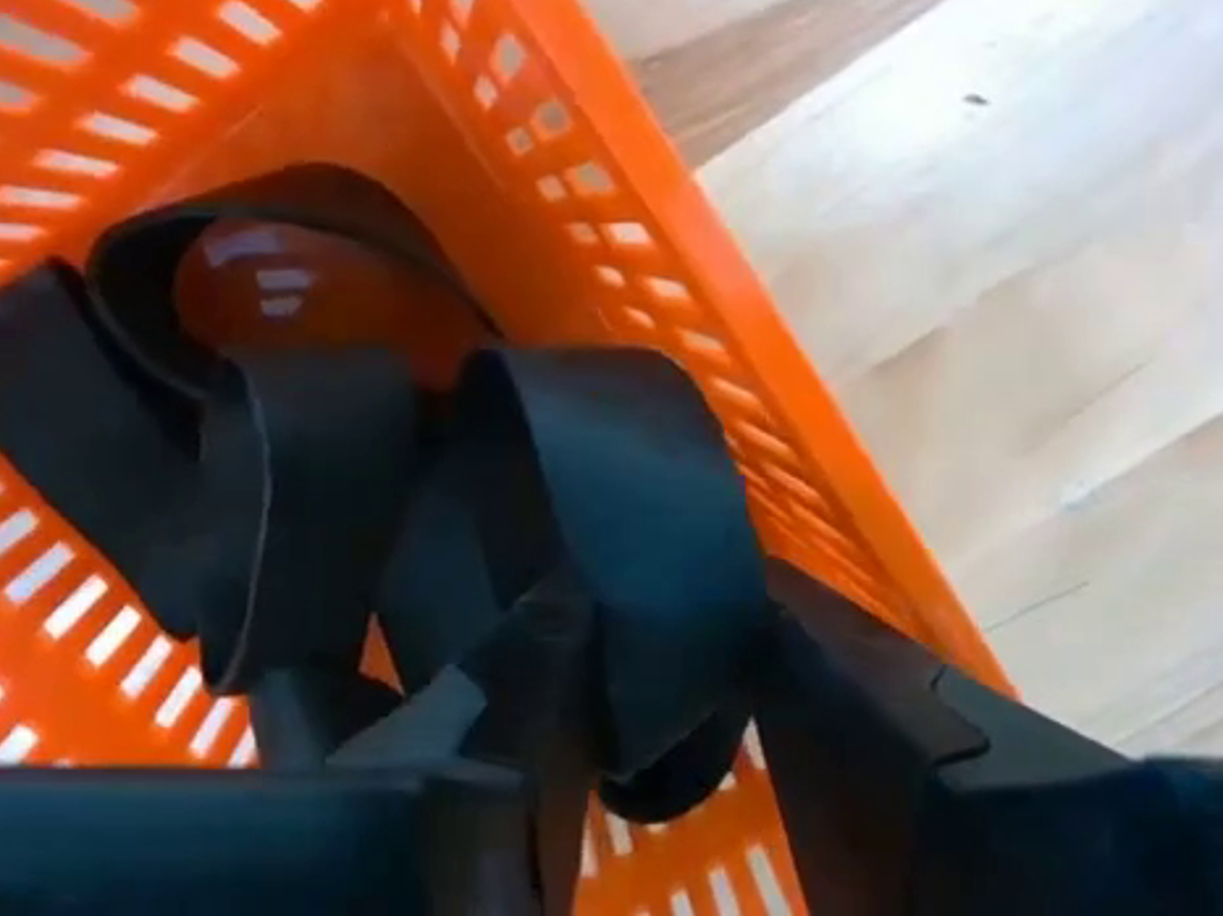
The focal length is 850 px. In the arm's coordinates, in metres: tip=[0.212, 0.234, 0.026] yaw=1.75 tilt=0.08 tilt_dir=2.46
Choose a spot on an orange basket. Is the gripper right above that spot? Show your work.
Orange basket: at (1, 106)
Spot straight below the gripper: (682, 599)
Error right in the picture ≈ -0.072 m
Error up in the picture ≈ 0.059 m
Picture right, in the arm's axes = (cos(yaw), sin(yaw)) = (cos(1.75), sin(1.75)) = (-0.178, 0.984)
Picture up, in the arm's axes = (-sin(yaw), cos(yaw)) = (-0.984, -0.178)
Move = error right × picture right + error up × picture up = -0.072 × (-0.178, 0.984) + 0.059 × (-0.984, -0.178) = (-0.045, -0.081) m
Target = tip + move = (0.212, 0.234) + (-0.045, -0.081) = (0.167, 0.153) m
Length of the move = √((-0.045)² + (-0.081)²) = 0.093 m
Lined up (within 0.02 m)? 0.093 ≥ 0.02, so no
